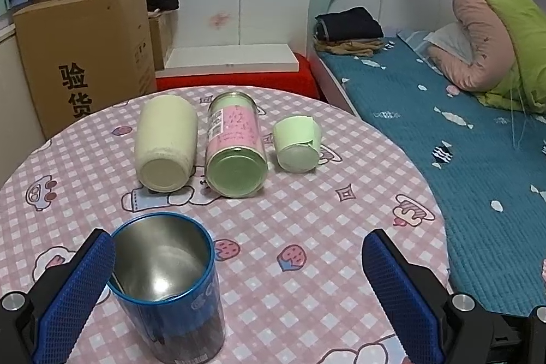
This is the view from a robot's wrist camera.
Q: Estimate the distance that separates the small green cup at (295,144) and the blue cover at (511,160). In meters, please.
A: 0.955 meters.
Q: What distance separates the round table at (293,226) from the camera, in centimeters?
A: 33.7 centimeters.
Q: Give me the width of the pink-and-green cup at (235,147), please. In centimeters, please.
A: 6.1 centimeters.
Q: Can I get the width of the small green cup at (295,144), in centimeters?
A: 5.5 centimeters.
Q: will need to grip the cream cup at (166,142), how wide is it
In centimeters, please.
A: 7.1 centimeters.
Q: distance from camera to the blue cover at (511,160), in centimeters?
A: 83.5 centimeters.
